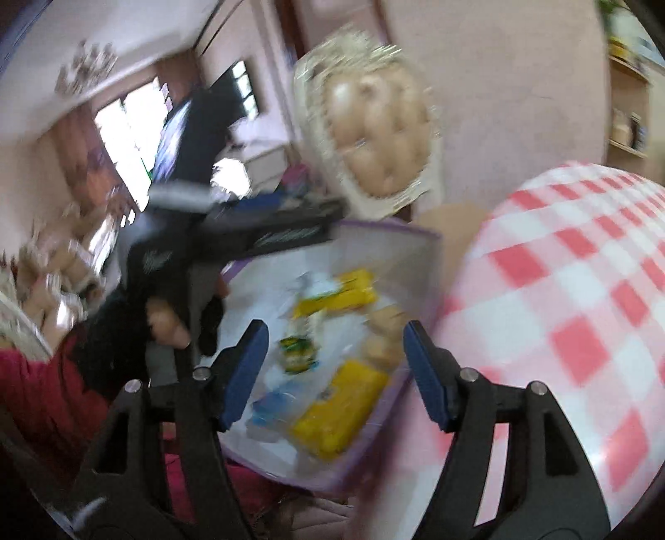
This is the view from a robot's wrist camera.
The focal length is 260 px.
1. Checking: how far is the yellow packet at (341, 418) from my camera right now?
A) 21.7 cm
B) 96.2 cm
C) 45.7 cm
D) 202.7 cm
A
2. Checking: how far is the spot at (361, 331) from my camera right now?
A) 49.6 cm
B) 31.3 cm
B
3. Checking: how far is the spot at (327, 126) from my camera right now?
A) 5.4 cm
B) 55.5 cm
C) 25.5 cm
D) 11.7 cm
B
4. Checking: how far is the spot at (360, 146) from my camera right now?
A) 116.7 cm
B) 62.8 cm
B
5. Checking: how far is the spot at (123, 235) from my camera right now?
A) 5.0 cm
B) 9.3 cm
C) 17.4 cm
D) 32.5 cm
B
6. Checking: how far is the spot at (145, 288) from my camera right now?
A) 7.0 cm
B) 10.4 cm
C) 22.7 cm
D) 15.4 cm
B
